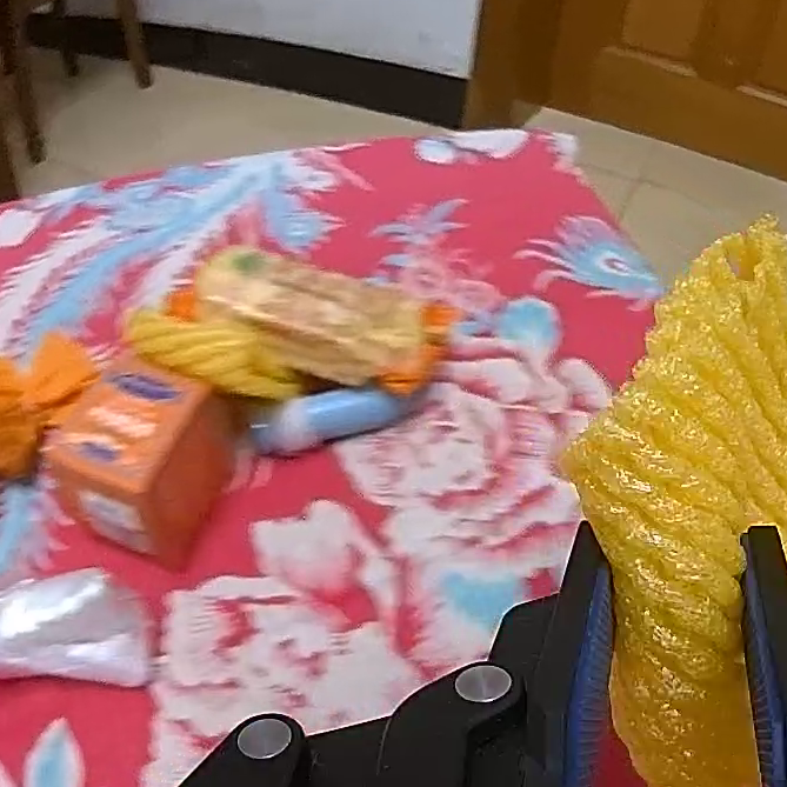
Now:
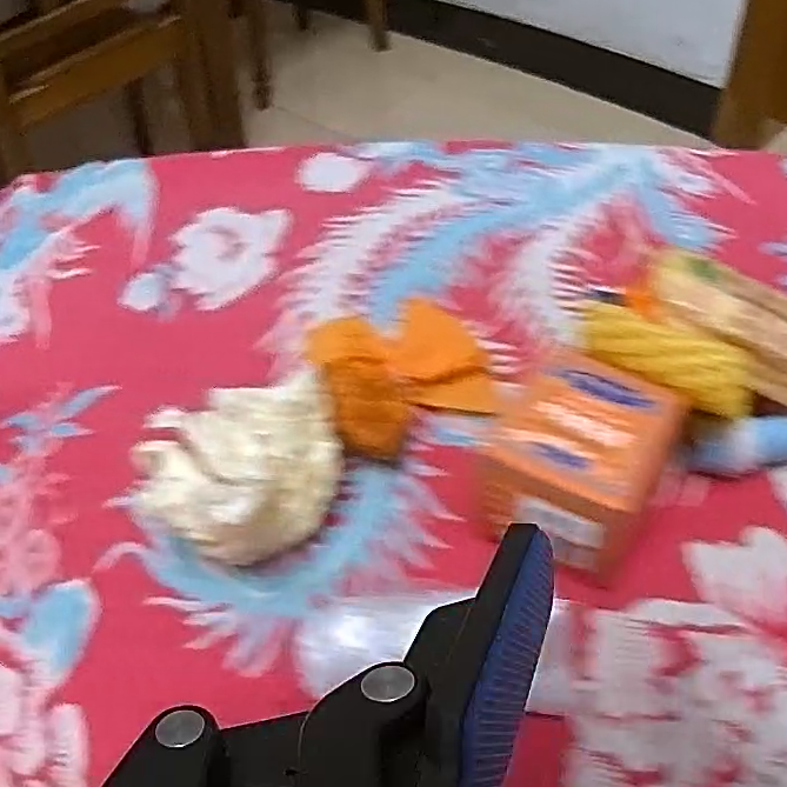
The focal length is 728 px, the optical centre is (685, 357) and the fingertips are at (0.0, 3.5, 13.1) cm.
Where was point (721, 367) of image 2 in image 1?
[227, 351]
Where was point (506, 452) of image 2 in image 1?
[64, 454]
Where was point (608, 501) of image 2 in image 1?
[133, 486]
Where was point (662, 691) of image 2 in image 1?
[226, 660]
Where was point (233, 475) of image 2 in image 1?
out of view
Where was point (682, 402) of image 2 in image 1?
[204, 389]
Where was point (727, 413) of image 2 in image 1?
[271, 394]
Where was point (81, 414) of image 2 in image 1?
out of view
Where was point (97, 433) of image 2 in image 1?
out of view
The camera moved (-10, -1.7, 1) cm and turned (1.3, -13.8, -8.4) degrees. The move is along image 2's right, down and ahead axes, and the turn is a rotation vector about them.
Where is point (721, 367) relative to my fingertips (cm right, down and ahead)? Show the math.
In image 1: (227, 351)
Lens distortion: too large to triangulate
Depth by eye ≈ 21.1 cm
Right of the camera = (x - centre x) · depth / focal length = (721 - 685) · 21.1 / 728 = 1.0 cm
Down from the camera = (y - centre y) · depth / focal length = (367 - 357) · 21.1 / 728 = 0.3 cm
From the fingertips = (right, down, depth) - fingertips = (1.0, 0.3, 21.1) - (0.0, 3.5, 13.1) = (1.0, -3.2, 8.0) cm
Between the fingers? no
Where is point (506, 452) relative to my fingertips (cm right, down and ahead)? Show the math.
In image 1: (64, 454)
Lens distortion: too large to triangulate
Depth by eye ≈ 18.8 cm
Right of the camera = (x - centre x) · depth / focal length = (506 - 685) · 18.8 / 728 = -4.6 cm
Down from the camera = (y - centre y) · depth / focal length = (452 - 357) · 18.8 / 728 = 2.5 cm
From the fingertips = (right, down, depth) - fingertips = (-4.6, 2.5, 18.8) - (0.0, 3.5, 13.1) = (-4.6, -1.0, 5.7) cm
Between the fingers? no
